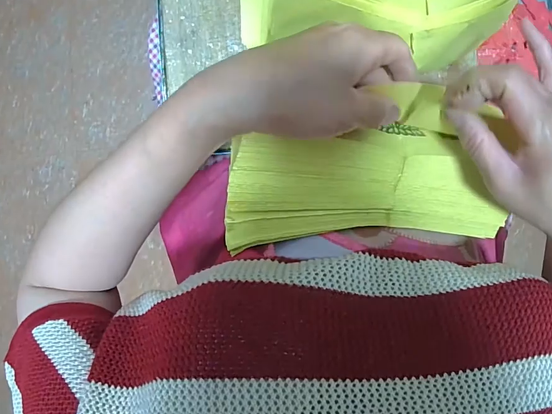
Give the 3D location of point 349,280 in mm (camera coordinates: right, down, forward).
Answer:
(41, 41, 208)

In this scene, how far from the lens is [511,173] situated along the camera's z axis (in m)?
0.195

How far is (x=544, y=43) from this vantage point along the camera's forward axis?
7.49 inches

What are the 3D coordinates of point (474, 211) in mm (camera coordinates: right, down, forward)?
(149, 1, 260)

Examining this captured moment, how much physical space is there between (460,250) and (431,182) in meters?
0.066

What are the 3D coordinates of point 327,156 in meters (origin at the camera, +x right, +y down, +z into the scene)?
(0.034, -0.034, 0.250)

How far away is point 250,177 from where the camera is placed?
0.817 ft

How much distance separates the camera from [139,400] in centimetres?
17.2

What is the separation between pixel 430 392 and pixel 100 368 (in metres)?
0.182

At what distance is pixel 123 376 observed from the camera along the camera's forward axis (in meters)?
0.190

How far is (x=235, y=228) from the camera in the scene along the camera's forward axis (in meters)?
0.262

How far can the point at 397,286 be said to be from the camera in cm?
21.0

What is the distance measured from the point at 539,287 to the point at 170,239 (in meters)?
0.353

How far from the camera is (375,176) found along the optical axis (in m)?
0.252

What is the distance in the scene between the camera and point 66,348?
0.205m

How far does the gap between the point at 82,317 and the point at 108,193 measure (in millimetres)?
89

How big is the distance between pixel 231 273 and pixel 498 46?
1.189ft

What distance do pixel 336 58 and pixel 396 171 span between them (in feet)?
0.318
